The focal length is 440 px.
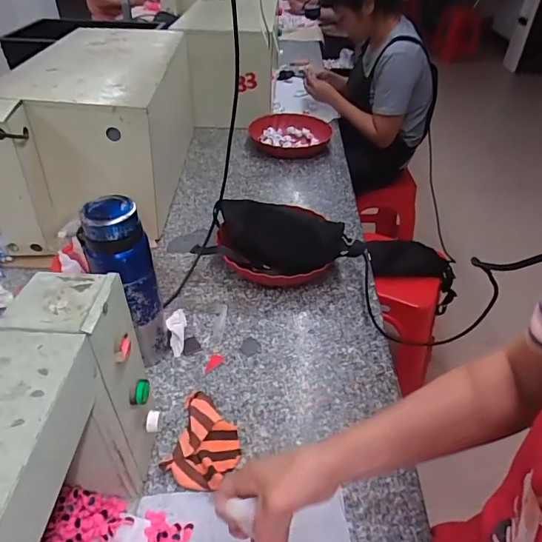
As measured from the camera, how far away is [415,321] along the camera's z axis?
1263mm

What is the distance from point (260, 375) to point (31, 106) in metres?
0.599

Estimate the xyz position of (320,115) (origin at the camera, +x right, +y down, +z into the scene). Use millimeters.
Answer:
(163, -507, 1436)

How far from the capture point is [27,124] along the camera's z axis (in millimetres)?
764

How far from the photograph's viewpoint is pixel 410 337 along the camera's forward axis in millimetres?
1272

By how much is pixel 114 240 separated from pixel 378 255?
2.845 ft

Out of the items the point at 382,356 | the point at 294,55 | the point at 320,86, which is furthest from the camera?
the point at 294,55

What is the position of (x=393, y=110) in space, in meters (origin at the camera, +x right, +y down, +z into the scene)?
(0.388, -0.507, 1.391)

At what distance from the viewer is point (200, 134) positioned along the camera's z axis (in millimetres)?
1321

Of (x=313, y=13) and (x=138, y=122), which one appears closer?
(x=138, y=122)

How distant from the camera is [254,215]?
2.906 ft

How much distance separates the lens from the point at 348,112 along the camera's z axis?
1.475 meters

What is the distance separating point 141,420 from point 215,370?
173 millimetres

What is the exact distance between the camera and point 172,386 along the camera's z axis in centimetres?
67.3

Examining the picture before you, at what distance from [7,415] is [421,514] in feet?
1.588

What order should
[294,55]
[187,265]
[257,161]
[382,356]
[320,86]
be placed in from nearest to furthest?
[382,356], [187,265], [257,161], [320,86], [294,55]

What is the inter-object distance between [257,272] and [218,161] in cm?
53.6

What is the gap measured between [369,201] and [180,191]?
809mm

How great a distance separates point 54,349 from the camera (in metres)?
0.357

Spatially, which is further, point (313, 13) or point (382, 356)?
point (313, 13)

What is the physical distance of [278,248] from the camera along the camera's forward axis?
836 millimetres

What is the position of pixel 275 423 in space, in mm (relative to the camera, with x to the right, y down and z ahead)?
(6, 219, 629)

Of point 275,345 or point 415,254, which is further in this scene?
point 415,254
